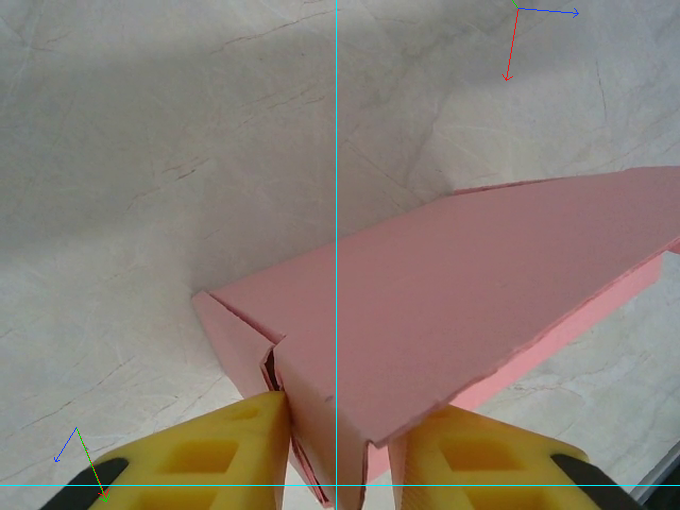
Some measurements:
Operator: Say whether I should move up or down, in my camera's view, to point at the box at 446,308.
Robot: up
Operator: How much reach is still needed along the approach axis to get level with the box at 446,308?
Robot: 11 mm
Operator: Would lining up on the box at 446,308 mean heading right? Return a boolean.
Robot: true
